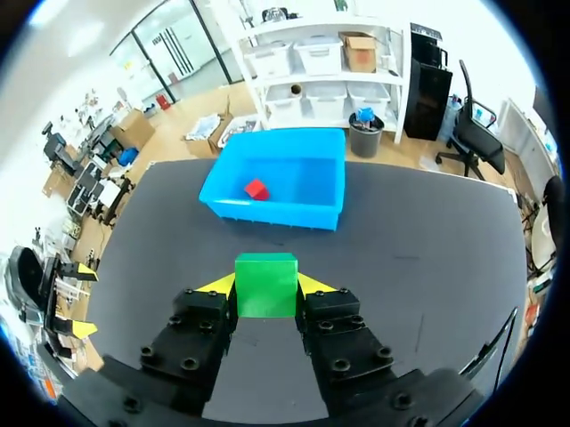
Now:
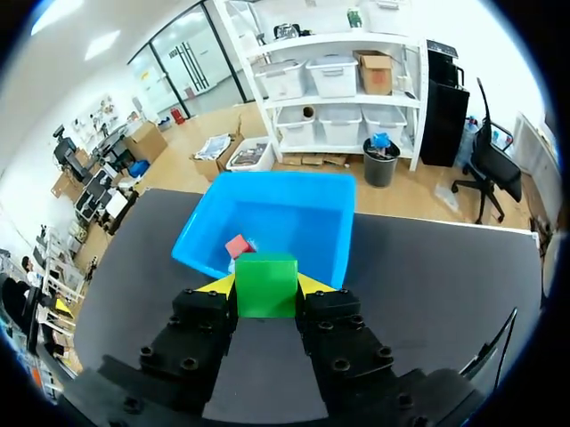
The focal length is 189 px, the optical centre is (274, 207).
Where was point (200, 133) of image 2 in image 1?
[187, 117]
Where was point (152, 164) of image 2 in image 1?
[141, 150]
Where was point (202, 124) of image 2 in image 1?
[188, 108]
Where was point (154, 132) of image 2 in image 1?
[141, 119]
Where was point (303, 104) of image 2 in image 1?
[291, 82]
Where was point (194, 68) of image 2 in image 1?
[178, 53]
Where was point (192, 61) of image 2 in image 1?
[176, 46]
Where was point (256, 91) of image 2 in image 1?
[246, 71]
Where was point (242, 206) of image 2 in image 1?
[251, 163]
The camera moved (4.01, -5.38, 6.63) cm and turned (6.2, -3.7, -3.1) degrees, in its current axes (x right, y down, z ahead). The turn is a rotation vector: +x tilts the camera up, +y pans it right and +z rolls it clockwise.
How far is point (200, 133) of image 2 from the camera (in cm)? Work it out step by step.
Same point in image 1: (187, 117)
Lens distortion: too large to triangulate
Depth ≈ 259.3 cm
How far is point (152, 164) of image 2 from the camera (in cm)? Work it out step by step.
Same point in image 1: (141, 150)
Lens distortion: too large to triangulate
Depth ≈ 256.7 cm
